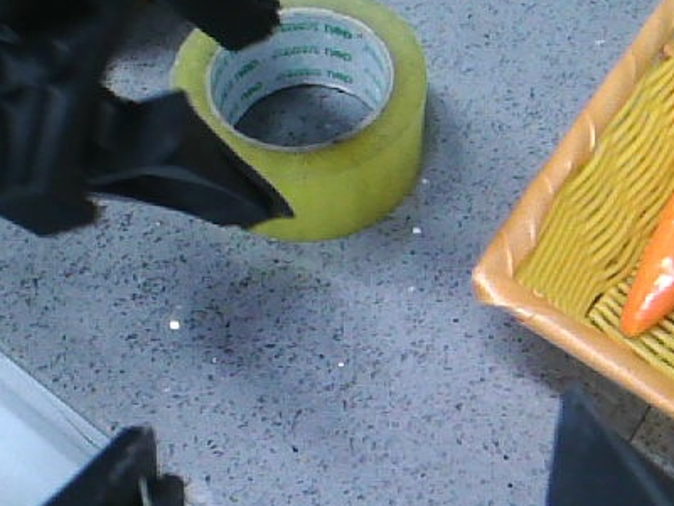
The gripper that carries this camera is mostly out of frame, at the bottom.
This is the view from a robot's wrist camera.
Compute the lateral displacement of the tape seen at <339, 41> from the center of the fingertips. From here, 0.7 cm left.
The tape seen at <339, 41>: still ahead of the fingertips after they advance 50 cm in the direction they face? Nope.
